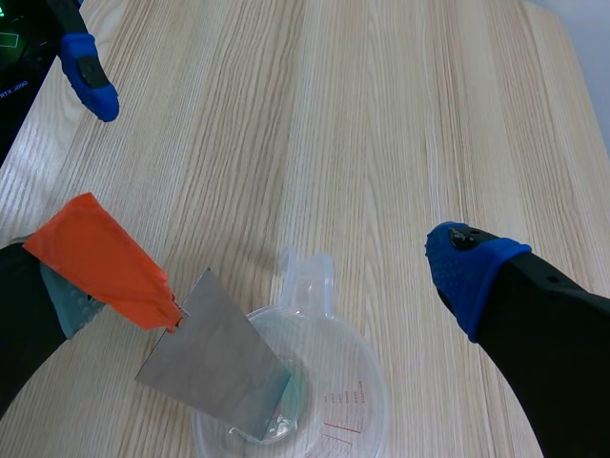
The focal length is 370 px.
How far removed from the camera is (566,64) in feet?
1.672

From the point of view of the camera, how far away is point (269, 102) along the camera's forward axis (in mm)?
349

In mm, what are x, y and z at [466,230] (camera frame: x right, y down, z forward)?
(41, 1, 98)

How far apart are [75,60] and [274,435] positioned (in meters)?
0.235

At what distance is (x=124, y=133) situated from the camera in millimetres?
300

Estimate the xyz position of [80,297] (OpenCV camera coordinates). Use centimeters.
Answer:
(-5.6, 1.7, 9.0)

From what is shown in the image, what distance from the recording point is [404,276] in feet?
1.039

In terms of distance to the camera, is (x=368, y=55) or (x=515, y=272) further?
(x=368, y=55)

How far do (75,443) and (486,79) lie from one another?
20.53 inches

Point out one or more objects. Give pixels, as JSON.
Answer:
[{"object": "clear measuring beaker", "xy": [335, 400]}, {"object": "grey metal sheet", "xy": [214, 358]}]

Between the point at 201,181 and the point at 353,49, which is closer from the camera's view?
the point at 201,181

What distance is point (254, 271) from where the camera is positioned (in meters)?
0.284

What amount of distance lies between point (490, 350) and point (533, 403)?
0.015m

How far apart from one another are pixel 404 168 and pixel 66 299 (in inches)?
12.66

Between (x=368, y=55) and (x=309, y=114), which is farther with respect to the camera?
(x=368, y=55)

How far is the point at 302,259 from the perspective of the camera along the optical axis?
29.8 centimetres

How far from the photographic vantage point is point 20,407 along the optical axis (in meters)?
0.216

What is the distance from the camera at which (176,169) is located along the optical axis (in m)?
0.300
